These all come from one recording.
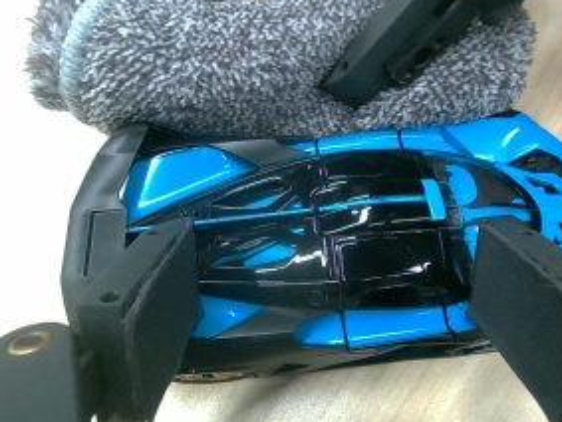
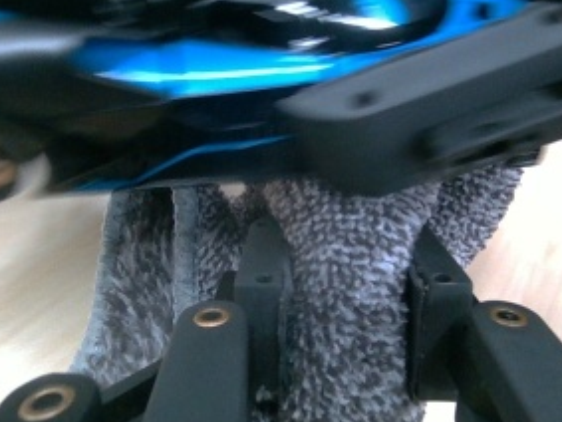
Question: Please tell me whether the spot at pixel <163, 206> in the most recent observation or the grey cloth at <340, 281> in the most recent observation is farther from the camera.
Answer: spot at pixel <163, 206> in the most recent observation

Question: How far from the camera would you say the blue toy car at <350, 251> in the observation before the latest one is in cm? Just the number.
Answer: 10.9

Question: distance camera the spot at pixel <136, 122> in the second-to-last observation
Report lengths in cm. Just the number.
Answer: 12.2

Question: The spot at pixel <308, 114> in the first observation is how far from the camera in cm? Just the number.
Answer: 12.6

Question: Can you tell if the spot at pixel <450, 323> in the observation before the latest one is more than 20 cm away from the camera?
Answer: No

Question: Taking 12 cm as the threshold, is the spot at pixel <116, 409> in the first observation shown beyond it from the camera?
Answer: No

